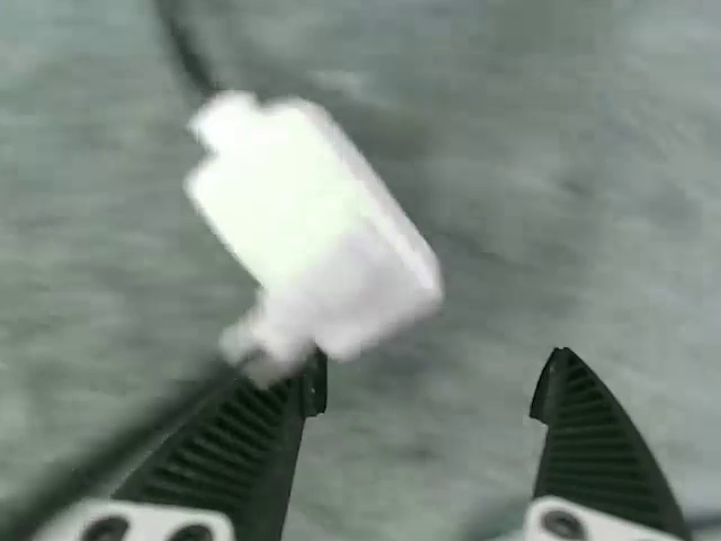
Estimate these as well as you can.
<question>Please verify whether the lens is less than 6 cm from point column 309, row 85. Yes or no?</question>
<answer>No</answer>
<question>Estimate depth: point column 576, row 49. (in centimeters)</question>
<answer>13.2 cm</answer>
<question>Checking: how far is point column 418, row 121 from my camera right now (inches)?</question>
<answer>5.1 in</answer>
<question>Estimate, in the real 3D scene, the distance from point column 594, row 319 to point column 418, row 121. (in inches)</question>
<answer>3.0 in</answer>
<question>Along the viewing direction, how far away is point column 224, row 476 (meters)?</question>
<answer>0.087 m</answer>
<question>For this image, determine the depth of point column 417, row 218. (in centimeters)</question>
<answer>13.4 cm</answer>
